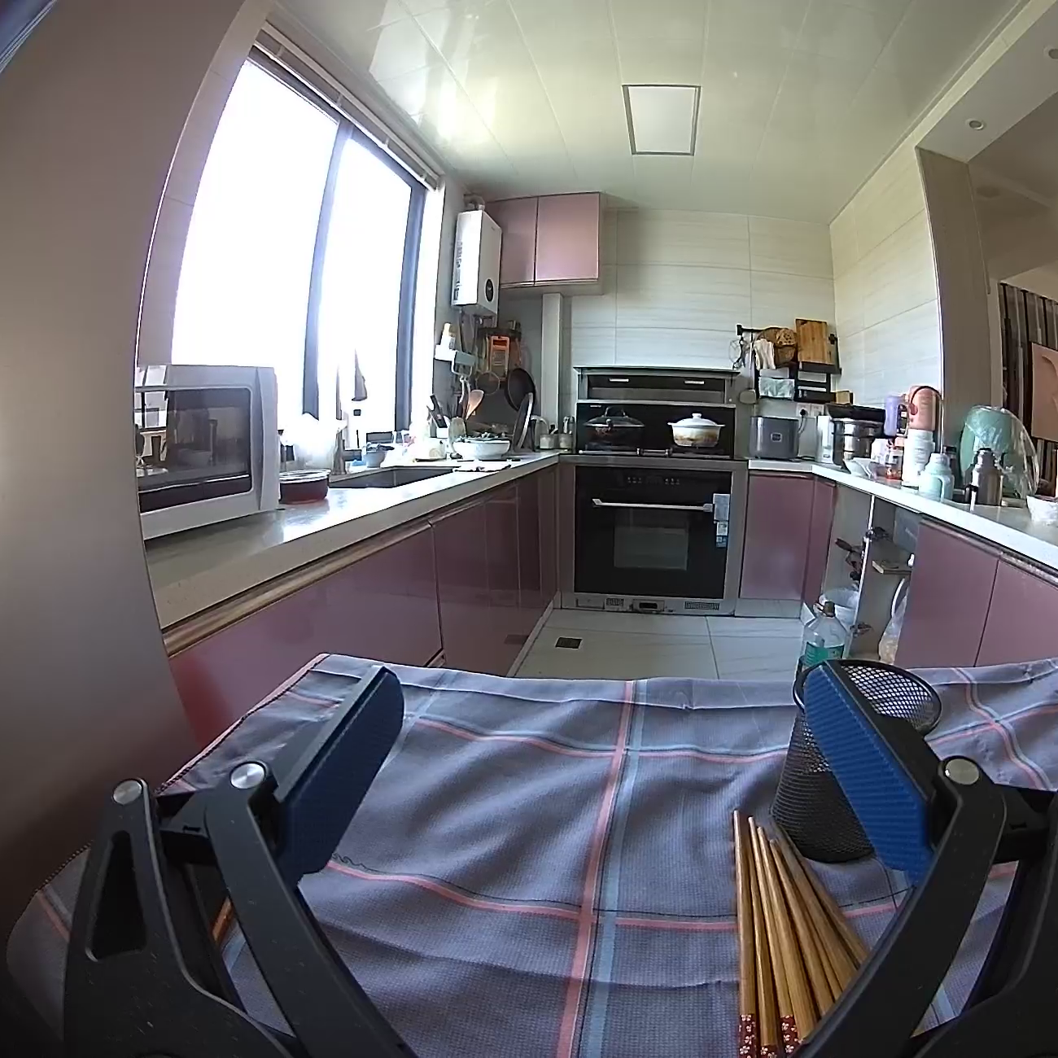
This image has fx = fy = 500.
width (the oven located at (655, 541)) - 85.4cm.
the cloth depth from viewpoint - 21.0cm.
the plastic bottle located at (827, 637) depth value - 167.8cm.
